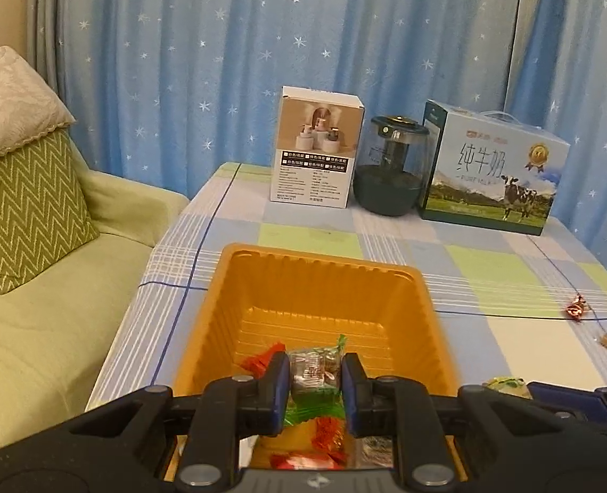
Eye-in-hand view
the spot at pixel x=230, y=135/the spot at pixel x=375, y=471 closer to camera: spot at pixel x=375, y=471
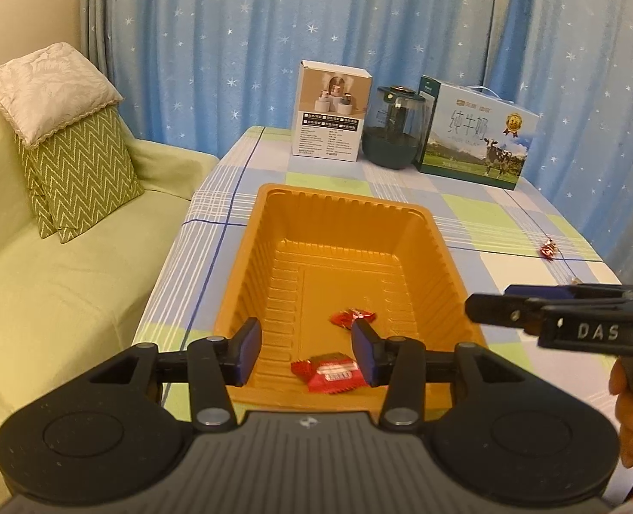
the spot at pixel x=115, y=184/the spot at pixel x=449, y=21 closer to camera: spot at pixel x=449, y=21
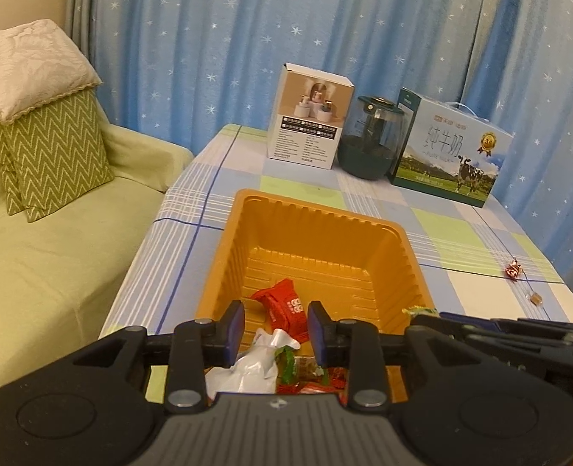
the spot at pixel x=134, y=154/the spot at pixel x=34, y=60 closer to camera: spot at pixel x=34, y=60
